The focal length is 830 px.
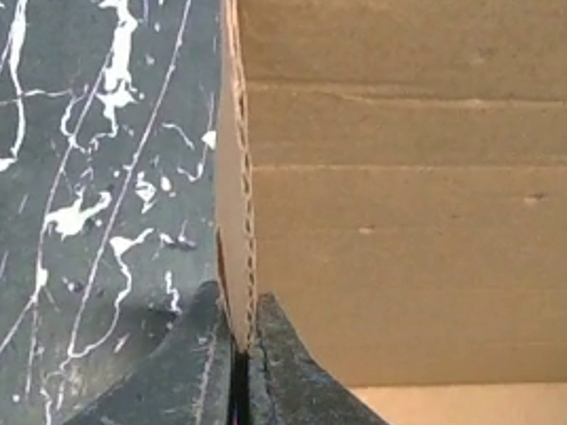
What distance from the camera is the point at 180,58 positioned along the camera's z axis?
293mm

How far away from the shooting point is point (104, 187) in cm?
27.3

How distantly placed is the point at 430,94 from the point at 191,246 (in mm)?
155

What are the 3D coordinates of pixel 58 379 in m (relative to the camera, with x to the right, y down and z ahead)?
(-0.069, 0.051, 0.253)

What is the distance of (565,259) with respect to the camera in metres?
0.185

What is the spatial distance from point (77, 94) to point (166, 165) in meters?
0.039

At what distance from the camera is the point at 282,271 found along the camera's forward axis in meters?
0.182

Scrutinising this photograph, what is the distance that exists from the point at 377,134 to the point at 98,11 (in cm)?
18.0

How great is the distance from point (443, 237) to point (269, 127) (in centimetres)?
5.4

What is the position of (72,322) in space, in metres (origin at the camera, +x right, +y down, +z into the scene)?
(-0.066, 0.035, 0.259)

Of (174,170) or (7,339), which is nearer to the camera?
(7,339)

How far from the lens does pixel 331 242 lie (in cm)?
17.3

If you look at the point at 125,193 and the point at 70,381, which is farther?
the point at 125,193

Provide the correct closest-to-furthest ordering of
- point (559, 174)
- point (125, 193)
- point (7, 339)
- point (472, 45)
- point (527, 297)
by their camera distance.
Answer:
1. point (472, 45)
2. point (559, 174)
3. point (527, 297)
4. point (7, 339)
5. point (125, 193)

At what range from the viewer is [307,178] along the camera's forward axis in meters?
0.151

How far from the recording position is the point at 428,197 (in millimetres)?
159

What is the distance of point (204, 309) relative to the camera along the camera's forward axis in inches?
5.18

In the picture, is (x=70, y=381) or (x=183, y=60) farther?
(x=183, y=60)

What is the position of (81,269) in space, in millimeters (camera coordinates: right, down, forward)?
(-65, 18, 264)

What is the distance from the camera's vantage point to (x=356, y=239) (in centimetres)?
17.2

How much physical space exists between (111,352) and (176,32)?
0.378ft

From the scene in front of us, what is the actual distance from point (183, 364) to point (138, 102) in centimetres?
19.3

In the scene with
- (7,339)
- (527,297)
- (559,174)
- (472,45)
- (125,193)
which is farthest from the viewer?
(125,193)
